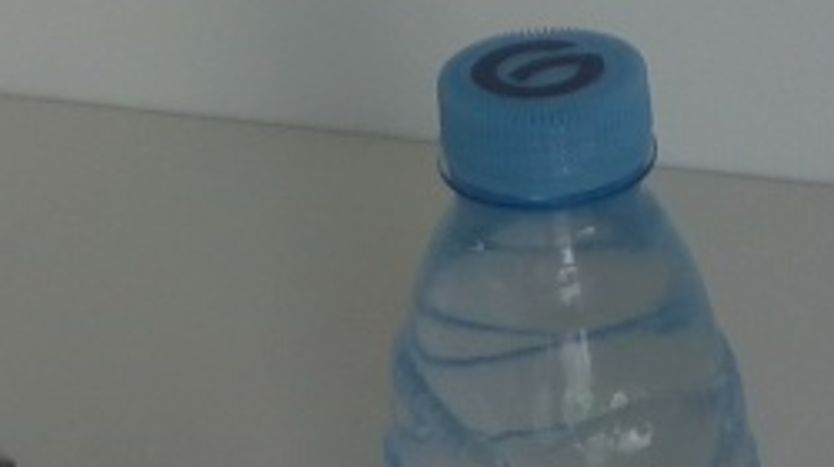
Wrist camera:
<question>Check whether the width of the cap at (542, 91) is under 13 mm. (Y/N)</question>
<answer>N</answer>
